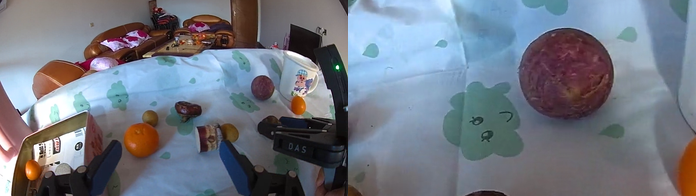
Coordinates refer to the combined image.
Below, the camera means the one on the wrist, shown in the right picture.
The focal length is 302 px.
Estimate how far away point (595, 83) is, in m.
0.139
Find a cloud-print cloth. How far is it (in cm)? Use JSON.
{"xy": [407, 60], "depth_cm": 21.5}
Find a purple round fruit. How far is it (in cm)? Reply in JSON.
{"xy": [566, 73], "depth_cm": 13.8}
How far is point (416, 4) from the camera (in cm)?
20.5
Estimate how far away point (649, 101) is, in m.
0.169
